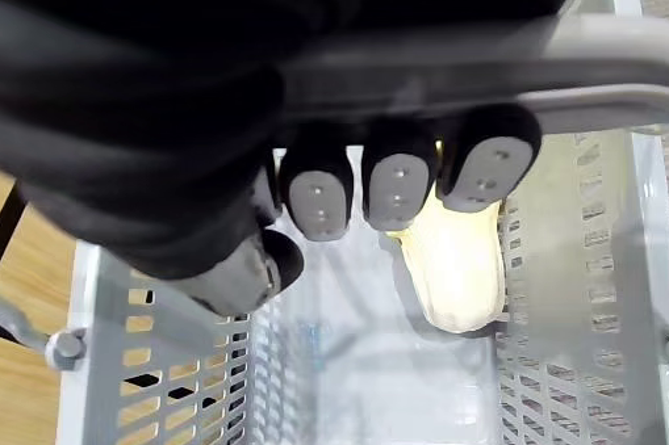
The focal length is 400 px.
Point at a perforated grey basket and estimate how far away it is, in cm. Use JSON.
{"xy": [323, 418], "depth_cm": 32.0}
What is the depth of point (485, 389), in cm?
30.3
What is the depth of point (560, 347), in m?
0.21
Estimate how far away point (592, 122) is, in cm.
7.3
